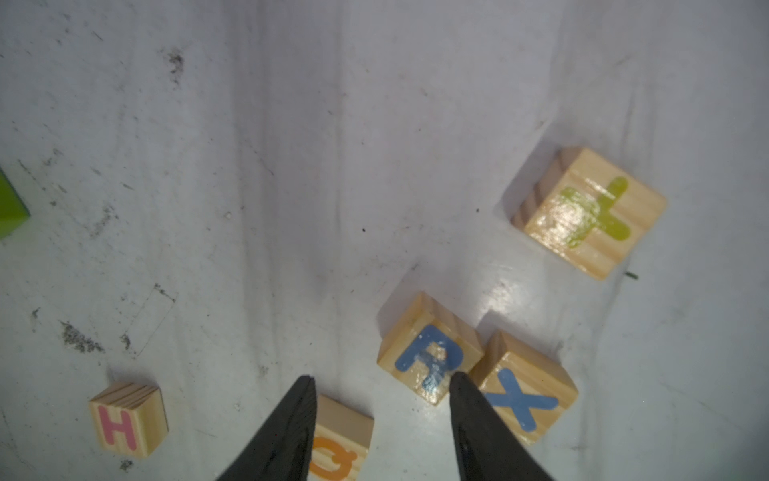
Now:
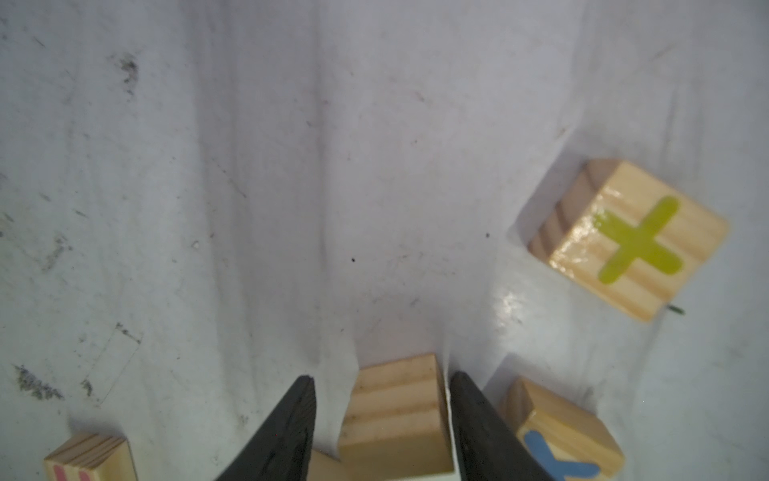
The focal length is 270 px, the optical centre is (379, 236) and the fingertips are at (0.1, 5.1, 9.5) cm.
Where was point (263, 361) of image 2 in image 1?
[283, 318]
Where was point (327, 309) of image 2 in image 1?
[340, 272]
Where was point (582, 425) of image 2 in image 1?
[547, 367]
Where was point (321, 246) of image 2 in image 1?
[337, 217]
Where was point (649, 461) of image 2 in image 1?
[605, 404]
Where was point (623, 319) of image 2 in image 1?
[588, 282]
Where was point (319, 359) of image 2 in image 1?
[332, 316]
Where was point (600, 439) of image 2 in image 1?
[561, 378]
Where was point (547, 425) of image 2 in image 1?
[517, 363]
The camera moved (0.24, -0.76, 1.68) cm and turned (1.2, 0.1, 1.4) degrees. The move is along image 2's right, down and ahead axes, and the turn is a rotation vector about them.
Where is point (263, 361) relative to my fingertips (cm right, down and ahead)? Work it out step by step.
Same point in image 1: (283, 318)
Lens distortion: small
Corrected for the turn = (283, 318) rotated by (-1.2, -0.1, -1.4) degrees = (284, 327)
Shift in y = 327 - 361 = -34 px
Pixels from centre = 327 - 236 = 91 px
Depth = (focal length * move down - pixels from centre * move ahead) / shift = (270 * (-0.76) - 91 * 1.68) / (-34) = (-205.2 - 152.88) / (-34) = -358.08 / (-34) = 10.5 cm
Right of the camera: about -4.5 cm
Down from the camera: about 4.6 cm
From the fingertips = (right, down, depth) - fingertips = (-4.5, 4.6, 10.5) - (0.1, 5.1, 9.5) = (-4.6, -0.5, 1.0) cm
Would the fingertips close on that exact spot? maybe
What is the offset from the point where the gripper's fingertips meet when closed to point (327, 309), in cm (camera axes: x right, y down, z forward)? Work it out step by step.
Same point in image 1: (340, 272)
Lens distortion: small
Corrected for the turn = (340, 272) rotated by (-1.2, -0.1, -1.4) degrees = (340, 279)
Shift in y = 279 - 309 = -30 px
Pixels from centre = 279 - 236 = 43 px
Depth = (focal length * move down - pixels from centre * move ahead) / shift = (270 * (-0.76) - 43 * 1.68) / (-30) = (-205.2 - 72.24) / (-30) = -277.44 / (-30) = 9.2 cm
Right of the camera: about -1.8 cm
Down from the camera: about 2.3 cm
From the fingertips = (right, down, depth) - fingertips = (-1.8, 2.3, 9.2) - (0.1, 5.1, 9.5) = (-1.9, -2.8, -0.3) cm
Would the fingertips close on that exact spot? no
